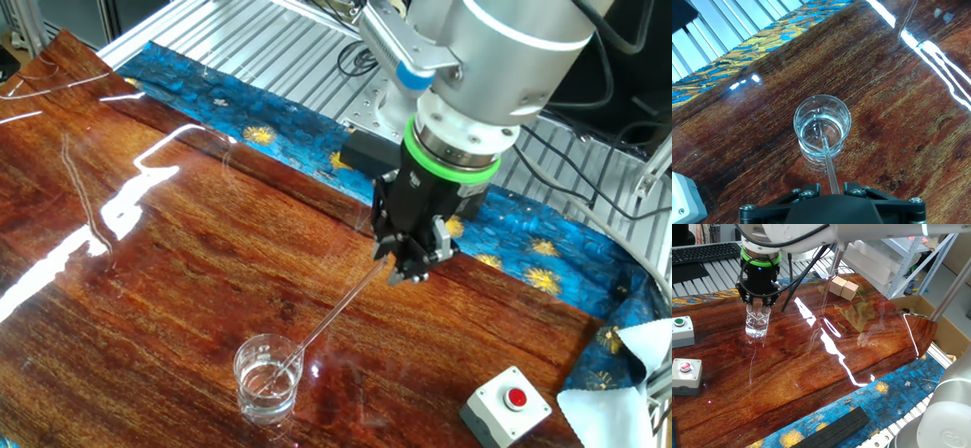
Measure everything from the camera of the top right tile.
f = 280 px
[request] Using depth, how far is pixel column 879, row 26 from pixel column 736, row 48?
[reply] They're about 30.8 cm apart.
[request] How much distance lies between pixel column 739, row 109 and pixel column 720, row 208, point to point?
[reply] ~17.7 cm
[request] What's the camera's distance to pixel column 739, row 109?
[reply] Looks like 53.8 cm.
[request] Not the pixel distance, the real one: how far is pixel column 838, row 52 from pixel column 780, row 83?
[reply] I'd say 13.7 cm.
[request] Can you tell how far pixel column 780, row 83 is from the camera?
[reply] 56.1 cm from the camera.
